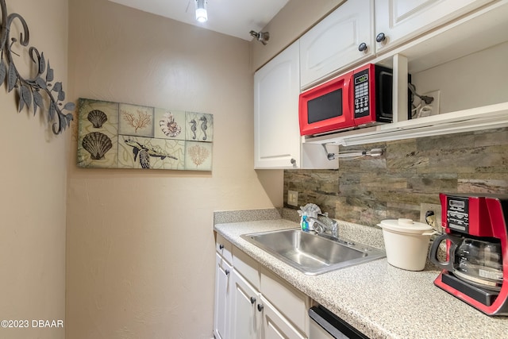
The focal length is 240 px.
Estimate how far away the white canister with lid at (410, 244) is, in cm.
100.9
